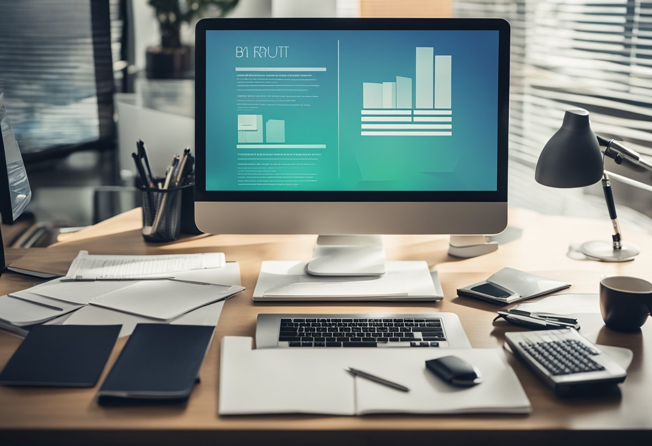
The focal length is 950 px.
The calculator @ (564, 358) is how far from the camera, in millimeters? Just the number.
1185
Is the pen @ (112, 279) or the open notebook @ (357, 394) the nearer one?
open notebook
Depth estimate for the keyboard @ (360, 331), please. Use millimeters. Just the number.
1295
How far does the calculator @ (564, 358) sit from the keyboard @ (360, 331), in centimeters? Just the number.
27.5
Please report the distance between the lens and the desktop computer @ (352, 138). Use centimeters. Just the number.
149.5
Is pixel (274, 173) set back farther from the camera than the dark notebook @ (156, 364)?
yes
